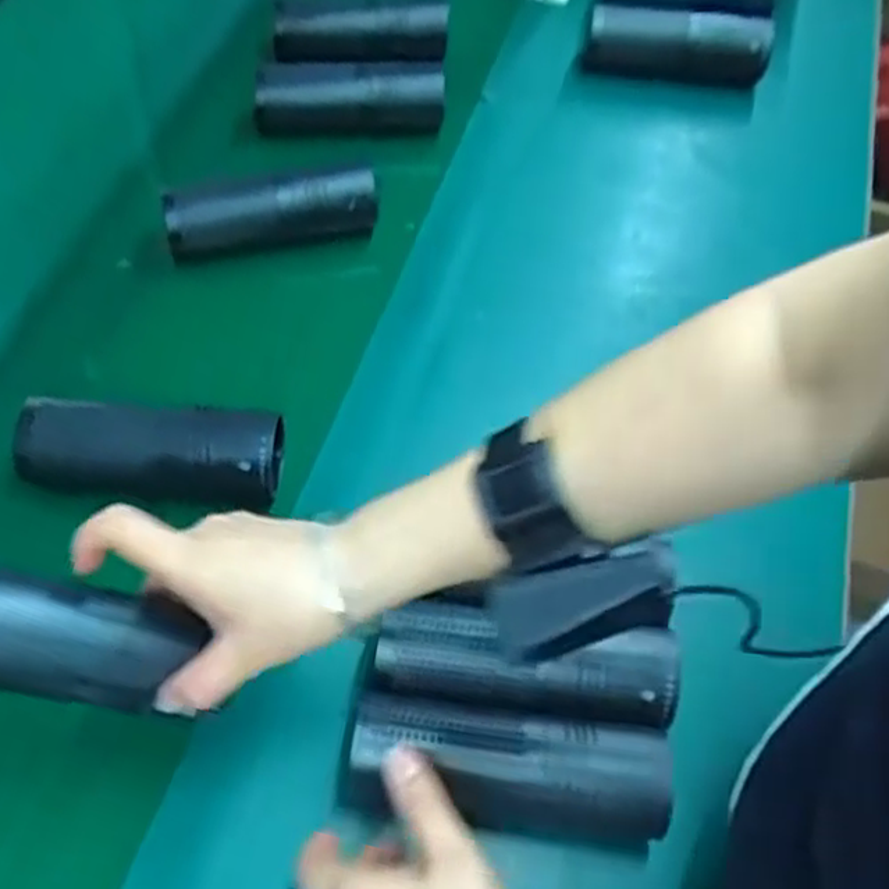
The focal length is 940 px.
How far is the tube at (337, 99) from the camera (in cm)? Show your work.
Edge pixels: (254, 99), (444, 99)
True size ≈ 16.6 cm
Apparent size = 444 - 254 = 190 px
Depth = focal length × true size / apparent size = 940 × 16.6 / 190 = 82.1 cm
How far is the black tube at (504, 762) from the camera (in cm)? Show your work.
Edge pixels: (342, 754), (672, 799)
True size ≈ 17.5 cm
Apparent size = √((672 - 342)² + (799 - 754)²) = 333 px
Depth = focal length × true size / apparent size = 940 × 17.5 / 333 = 49.4 cm
